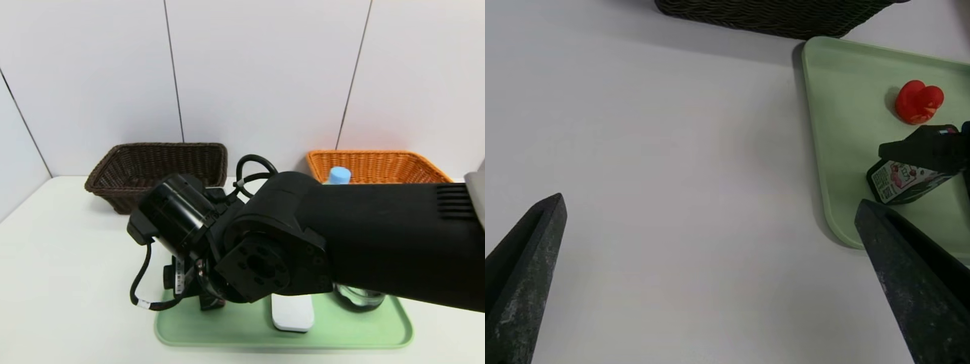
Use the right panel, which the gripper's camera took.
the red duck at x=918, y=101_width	5 centimetres.
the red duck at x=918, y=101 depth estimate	42 centimetres.
